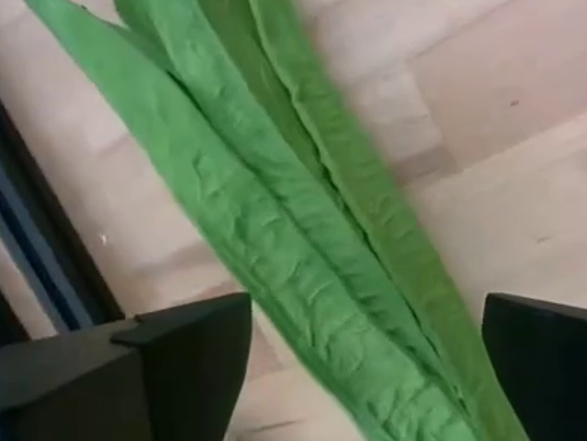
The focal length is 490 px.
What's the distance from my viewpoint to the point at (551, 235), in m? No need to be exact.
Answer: roughly 0.19 m
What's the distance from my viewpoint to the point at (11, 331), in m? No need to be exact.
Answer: roughly 0.23 m
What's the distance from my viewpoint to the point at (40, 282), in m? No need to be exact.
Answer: roughly 0.22 m
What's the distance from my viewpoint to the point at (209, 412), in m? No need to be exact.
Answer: roughly 0.09 m
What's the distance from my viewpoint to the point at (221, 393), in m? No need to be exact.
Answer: roughly 0.09 m
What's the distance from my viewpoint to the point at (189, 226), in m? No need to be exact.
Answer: roughly 0.22 m
